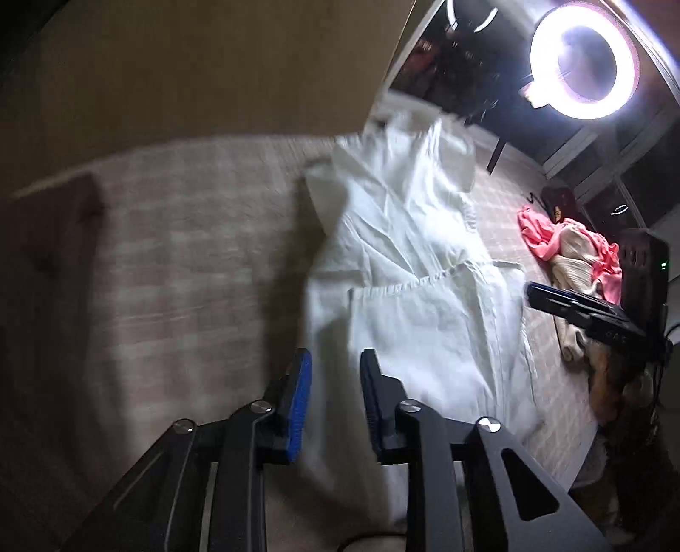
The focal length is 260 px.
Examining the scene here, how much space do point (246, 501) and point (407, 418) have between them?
51 millimetres

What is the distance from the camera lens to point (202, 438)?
0.064 m

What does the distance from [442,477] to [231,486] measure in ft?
0.161

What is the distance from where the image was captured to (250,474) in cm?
4.9

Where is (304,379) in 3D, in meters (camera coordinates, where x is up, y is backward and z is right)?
(-0.037, -0.096, -0.013)

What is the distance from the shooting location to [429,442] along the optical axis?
0.186 feet

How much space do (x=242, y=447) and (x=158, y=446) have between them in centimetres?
2.7

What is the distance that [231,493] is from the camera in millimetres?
42

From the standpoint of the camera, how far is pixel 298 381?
0.092 meters

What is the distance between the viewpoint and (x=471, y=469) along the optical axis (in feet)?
0.179

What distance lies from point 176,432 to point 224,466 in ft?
0.074

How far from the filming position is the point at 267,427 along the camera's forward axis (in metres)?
0.074

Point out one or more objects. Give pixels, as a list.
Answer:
- pink garment (553, 238)
- white garment (408, 272)
- ring light (585, 64)
- checked bedcover (179, 263)
- tan board (191, 68)

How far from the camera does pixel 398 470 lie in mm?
99

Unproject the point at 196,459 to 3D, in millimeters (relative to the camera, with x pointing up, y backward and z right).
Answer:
(-51, -56, -41)
